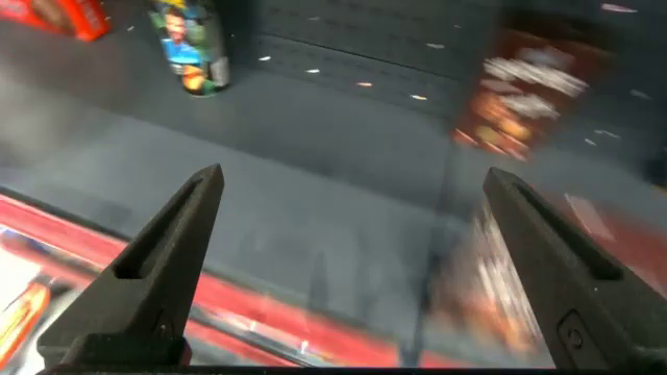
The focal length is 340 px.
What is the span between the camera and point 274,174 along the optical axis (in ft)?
1.213

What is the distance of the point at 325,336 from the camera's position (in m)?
0.295

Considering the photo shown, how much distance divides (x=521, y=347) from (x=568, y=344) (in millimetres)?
254

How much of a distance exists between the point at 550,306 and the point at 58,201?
0.404 metres

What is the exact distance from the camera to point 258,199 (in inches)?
13.84

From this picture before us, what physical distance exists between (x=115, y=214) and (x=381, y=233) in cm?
26.0

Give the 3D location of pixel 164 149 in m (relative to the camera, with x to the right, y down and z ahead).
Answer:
(-0.183, -0.041, 0.369)

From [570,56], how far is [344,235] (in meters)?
0.276

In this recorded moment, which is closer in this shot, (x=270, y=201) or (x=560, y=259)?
(x=560, y=259)

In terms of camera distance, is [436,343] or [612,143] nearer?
[436,343]

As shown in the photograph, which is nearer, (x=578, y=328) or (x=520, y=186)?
(x=578, y=328)

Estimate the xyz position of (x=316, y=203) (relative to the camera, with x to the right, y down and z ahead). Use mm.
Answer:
(-16, 18, 355)

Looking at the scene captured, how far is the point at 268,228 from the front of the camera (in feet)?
1.103

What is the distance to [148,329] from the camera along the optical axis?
0.070 metres

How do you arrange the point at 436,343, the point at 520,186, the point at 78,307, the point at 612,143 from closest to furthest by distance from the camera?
the point at 78,307
the point at 520,186
the point at 436,343
the point at 612,143

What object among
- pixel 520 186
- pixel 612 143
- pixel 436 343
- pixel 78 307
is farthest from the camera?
pixel 612 143

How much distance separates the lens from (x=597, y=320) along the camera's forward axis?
7.0 cm

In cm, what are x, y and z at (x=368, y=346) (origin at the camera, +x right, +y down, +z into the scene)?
(3.1, 13.6, 28.7)

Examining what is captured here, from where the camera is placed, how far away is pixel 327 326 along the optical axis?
11.65 inches

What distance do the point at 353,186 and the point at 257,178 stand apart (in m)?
0.103

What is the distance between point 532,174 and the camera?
405 millimetres

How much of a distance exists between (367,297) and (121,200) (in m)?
0.255

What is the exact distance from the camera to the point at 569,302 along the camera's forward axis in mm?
78
